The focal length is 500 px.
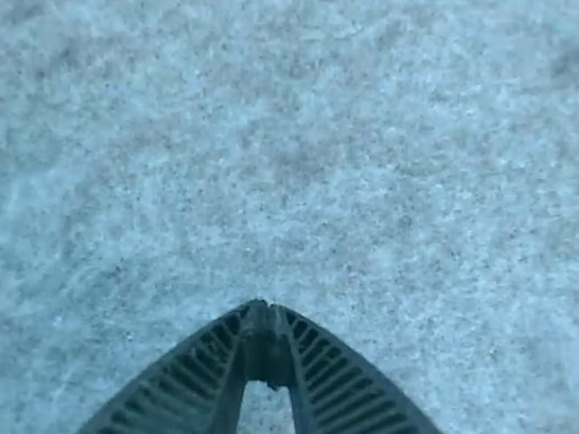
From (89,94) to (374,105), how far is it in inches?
3.26

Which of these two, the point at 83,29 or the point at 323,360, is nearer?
the point at 323,360

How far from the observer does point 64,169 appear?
0.14 m

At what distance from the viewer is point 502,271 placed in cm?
13.2

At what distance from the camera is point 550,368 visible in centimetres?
12.7

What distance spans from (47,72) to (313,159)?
0.08 meters

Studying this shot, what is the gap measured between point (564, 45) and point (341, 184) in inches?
2.92

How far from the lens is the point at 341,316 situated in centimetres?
13.4

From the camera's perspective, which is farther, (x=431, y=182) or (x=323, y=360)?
(x=431, y=182)

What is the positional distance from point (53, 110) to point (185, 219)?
0.168 ft

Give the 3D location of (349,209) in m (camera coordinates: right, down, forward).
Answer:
(0.017, -0.002, 0.138)

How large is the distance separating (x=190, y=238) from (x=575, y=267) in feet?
0.34

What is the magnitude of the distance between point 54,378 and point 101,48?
0.09 m

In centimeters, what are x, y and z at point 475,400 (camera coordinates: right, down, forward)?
(4.8, 4.7, 12.8)

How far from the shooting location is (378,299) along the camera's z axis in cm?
13.4

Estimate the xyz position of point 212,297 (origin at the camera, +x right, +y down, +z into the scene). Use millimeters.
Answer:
(-21, 22, 136)

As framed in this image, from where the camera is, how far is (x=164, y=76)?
0.15 meters

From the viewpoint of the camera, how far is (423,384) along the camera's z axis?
0.13 m

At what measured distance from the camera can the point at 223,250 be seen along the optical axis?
0.14m

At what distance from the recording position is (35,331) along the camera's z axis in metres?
0.14
